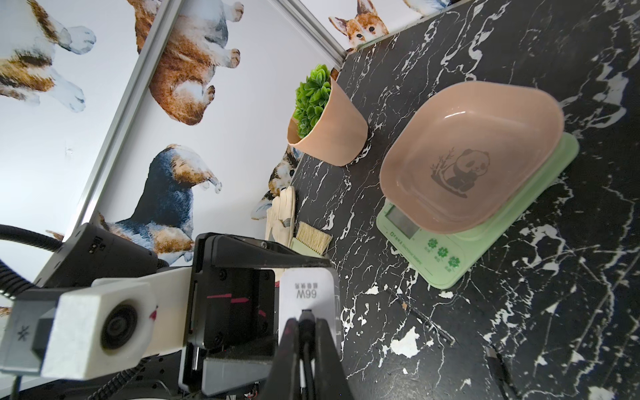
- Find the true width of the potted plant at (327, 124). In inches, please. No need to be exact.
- 5 inches
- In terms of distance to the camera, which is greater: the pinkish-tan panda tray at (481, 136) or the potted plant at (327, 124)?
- the potted plant
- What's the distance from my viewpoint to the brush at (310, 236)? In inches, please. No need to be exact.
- 19 inches
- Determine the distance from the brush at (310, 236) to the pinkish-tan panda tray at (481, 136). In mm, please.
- 328 millimeters
